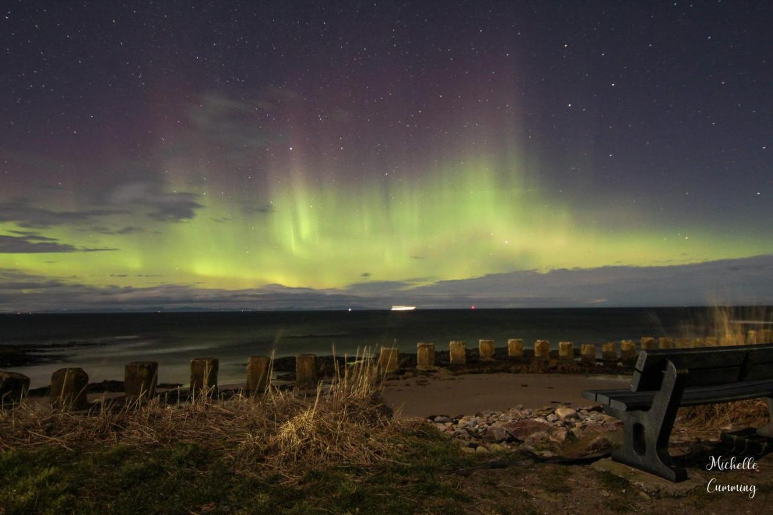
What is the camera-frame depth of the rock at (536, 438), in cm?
593.4
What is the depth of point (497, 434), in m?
6.281
